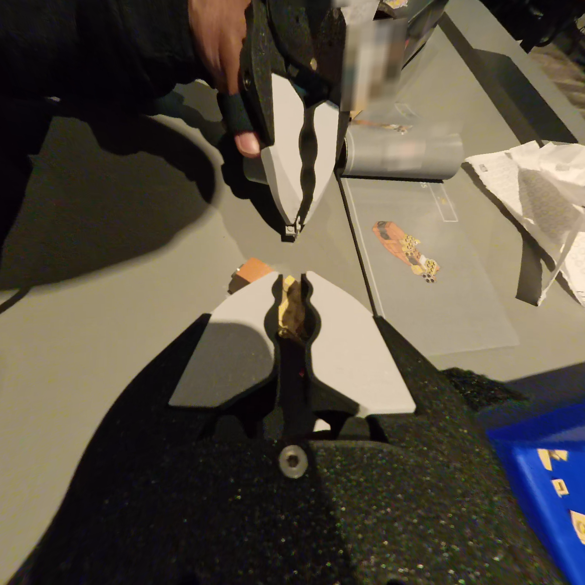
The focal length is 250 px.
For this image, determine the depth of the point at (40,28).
Roughly 18 cm.
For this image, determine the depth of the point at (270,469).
Roughly 5 cm.
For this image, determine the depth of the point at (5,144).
Roughly 19 cm.
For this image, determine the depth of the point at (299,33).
Roughly 16 cm.
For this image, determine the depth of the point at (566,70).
Roughly 284 cm.
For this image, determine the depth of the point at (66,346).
Roughly 15 cm.
